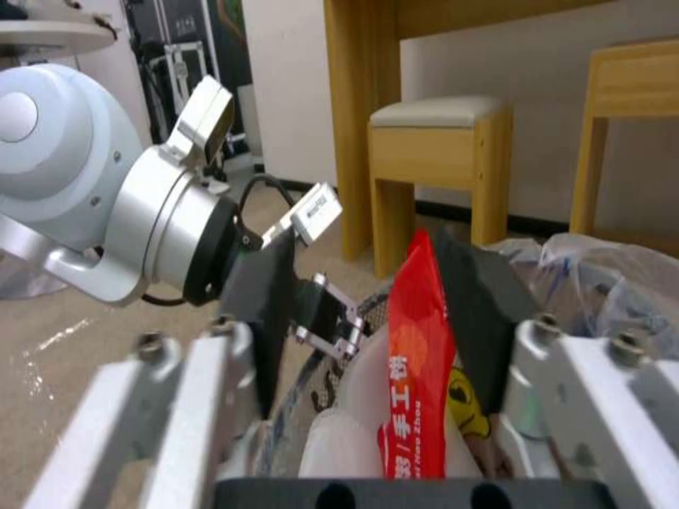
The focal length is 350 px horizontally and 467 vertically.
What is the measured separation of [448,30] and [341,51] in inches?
15.62

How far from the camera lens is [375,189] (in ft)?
3.533

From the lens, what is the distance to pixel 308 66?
2.001m

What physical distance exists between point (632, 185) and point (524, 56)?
45.4 centimetres

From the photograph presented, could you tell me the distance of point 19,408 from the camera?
3.164 feet

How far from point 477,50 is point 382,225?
2.063 ft

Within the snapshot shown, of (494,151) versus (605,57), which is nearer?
(605,57)

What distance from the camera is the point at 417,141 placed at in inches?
36.47

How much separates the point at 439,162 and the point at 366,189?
16.99 inches

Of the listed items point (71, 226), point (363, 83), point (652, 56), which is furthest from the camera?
point (363, 83)

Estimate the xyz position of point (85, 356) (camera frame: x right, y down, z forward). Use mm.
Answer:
(-833, 248, 1129)

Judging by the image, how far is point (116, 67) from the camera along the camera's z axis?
2.050 meters

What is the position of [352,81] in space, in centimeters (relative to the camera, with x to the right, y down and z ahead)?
(4.4, -44.5, 117.1)

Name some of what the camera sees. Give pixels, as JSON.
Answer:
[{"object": "trash bin", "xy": [594, 283]}, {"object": "red wrapper", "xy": [417, 353]}]

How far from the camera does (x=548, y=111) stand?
3.802ft

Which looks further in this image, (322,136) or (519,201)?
(322,136)

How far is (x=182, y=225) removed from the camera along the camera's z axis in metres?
0.221

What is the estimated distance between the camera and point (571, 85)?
109.6 centimetres
